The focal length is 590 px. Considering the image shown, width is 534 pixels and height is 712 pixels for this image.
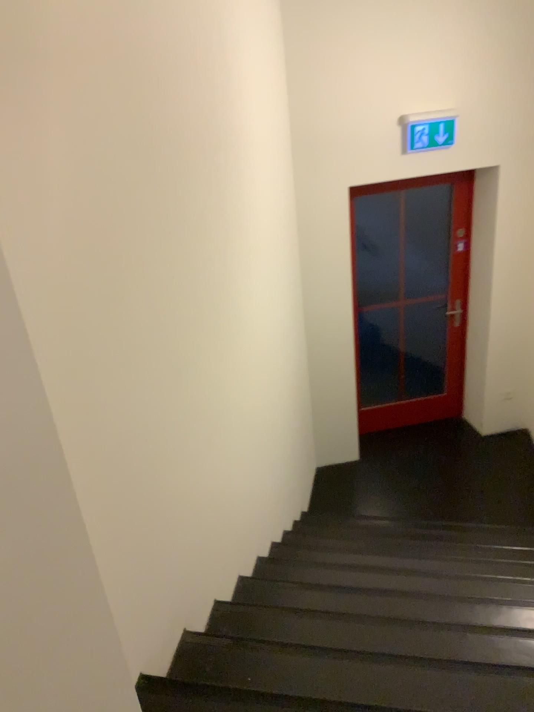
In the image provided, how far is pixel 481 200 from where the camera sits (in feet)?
13.4

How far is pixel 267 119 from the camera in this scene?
3.13 metres

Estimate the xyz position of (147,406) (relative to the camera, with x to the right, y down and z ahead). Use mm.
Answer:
(-309, 151, 1551)

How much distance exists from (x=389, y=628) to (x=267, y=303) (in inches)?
65.1

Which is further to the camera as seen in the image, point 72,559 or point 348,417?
point 348,417

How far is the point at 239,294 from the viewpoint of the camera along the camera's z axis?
2.45 metres

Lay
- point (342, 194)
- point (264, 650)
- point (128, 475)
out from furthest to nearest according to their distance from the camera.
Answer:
point (342, 194) > point (264, 650) > point (128, 475)

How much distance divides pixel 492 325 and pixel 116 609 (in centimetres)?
366

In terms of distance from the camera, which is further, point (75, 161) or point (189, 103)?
point (189, 103)

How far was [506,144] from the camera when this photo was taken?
385 centimetres

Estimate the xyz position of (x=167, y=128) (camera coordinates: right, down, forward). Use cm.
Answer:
(-28, -63, 169)

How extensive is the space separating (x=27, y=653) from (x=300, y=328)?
3315 millimetres

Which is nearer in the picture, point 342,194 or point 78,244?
point 78,244

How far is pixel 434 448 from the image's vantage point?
15.5 ft

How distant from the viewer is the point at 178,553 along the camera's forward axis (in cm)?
175

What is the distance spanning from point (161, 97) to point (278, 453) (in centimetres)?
206

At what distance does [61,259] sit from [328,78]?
2.86 m

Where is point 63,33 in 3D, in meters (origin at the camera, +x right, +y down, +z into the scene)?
(-0.39, -0.61, 1.16)

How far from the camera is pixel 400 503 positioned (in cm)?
404

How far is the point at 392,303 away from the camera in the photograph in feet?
15.3

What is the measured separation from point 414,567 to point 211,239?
5.52 ft

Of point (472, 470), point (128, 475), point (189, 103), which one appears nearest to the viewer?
point (128, 475)

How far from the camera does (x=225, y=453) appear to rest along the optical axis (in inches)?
89.5
